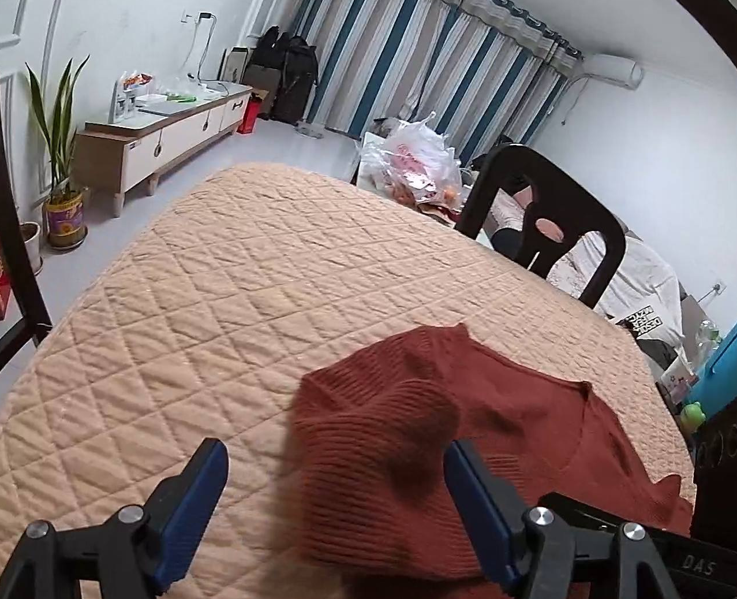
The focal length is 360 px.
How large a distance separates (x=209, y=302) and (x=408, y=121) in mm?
4064

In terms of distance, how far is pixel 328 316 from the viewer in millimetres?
256

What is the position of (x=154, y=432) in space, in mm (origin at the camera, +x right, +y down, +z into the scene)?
(-102, 62, 139)

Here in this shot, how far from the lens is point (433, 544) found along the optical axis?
0.446ft

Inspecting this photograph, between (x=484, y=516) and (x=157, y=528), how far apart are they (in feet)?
0.27

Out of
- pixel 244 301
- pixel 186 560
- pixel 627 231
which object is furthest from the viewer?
pixel 627 231

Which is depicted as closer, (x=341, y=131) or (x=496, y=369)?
(x=496, y=369)

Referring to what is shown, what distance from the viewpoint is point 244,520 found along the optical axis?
0.13m

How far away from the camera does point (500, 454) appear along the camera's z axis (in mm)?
217

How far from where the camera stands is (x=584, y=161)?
285.8cm

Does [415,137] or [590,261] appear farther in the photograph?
[590,261]

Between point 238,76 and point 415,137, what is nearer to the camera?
point 415,137

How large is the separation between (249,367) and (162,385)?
0.05 metres

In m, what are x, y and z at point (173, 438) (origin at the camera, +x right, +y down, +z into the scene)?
(-0.093, 0.065, 0.141)

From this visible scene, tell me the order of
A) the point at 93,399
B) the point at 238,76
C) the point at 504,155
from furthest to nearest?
1. the point at 238,76
2. the point at 504,155
3. the point at 93,399

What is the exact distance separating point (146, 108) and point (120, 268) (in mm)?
1657

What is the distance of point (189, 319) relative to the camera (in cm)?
19.9

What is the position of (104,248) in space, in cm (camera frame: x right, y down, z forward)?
(-105.3, -24.6, 114.2)

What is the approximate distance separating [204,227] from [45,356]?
0.564ft

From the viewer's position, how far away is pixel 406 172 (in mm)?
1361

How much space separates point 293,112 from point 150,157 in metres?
2.40

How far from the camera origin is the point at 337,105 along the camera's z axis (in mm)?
3574

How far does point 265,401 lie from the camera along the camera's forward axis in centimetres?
18.2
